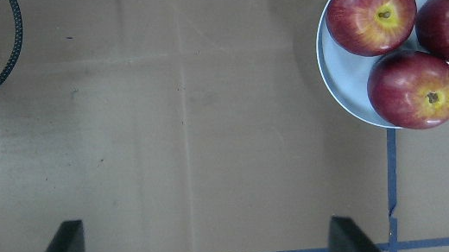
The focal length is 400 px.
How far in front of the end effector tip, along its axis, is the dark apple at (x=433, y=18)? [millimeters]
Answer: 237
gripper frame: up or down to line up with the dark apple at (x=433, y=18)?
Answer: up
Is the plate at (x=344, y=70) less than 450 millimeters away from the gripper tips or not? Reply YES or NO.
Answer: YES
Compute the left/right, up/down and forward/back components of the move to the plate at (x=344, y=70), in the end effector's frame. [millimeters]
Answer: right 168, up 48 and forward 272
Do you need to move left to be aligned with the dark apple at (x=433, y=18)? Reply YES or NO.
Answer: NO
